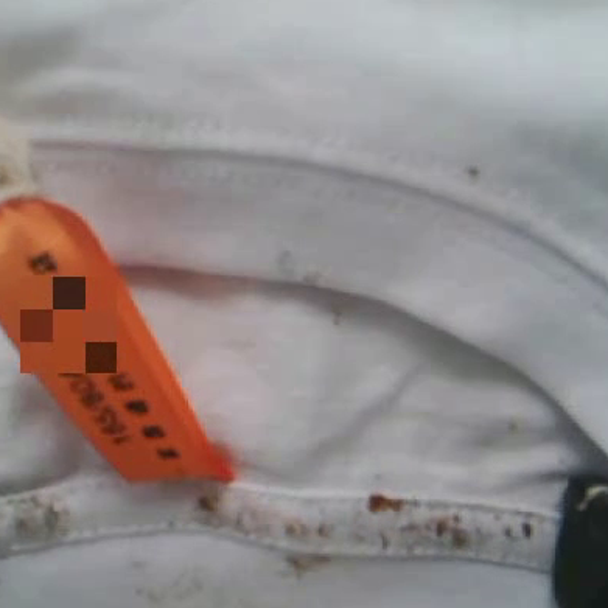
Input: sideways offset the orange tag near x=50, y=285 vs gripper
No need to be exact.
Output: left by 28 mm
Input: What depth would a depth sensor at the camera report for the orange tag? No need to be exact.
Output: around 100 mm
